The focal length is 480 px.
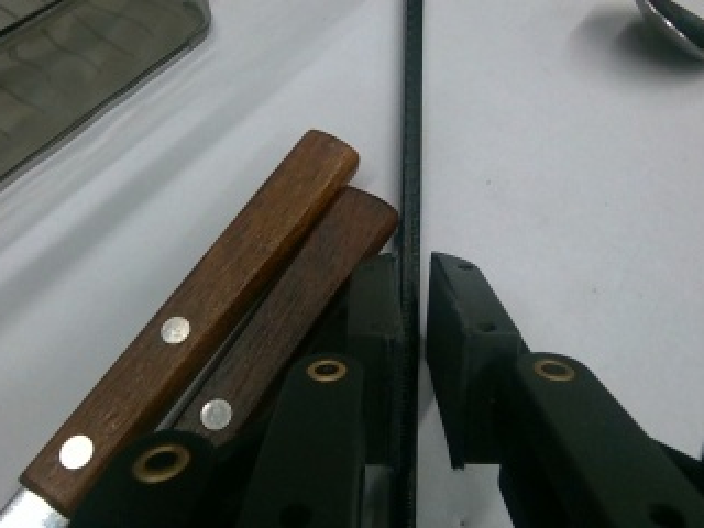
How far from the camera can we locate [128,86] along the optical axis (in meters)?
0.140

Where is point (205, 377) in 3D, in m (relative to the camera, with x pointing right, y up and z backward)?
(-0.031, -0.024, -0.101)

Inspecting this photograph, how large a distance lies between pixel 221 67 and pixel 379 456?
12.5 centimetres

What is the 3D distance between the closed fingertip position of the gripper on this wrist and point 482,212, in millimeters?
35

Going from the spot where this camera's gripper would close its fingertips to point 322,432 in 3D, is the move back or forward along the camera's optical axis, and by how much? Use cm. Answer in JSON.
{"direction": "back", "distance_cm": 5.6}

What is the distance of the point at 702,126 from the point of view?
14.5 cm

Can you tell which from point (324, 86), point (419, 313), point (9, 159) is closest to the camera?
point (419, 313)

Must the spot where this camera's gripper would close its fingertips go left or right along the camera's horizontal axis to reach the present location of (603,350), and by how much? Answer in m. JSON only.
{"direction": "right", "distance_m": 0.048}

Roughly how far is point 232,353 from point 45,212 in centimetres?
6.7

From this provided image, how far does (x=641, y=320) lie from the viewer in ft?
0.384

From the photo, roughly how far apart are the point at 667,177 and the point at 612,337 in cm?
5.6

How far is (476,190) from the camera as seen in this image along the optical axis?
0.432 feet

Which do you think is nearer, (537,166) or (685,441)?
(685,441)

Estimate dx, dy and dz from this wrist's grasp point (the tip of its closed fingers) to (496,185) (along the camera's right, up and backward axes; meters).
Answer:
(0.027, 0.029, -0.019)

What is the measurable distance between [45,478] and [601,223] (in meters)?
0.141

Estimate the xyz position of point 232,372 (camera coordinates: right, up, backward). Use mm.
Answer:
(-24, -22, -99)

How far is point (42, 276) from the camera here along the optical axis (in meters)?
0.117

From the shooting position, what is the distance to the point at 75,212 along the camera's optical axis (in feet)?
0.410

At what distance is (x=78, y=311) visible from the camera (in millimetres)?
114

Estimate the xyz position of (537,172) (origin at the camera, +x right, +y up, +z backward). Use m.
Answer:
(0.053, 0.026, -0.135)

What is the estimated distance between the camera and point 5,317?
112mm

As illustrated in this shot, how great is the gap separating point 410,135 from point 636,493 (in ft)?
0.359

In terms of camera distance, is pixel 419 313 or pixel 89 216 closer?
pixel 419 313

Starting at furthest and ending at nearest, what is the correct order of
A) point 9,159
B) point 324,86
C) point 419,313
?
point 324,86, point 9,159, point 419,313

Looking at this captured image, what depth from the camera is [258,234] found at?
112 mm

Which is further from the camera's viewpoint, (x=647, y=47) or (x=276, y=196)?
(x=647, y=47)

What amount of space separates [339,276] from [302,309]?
1.1 cm
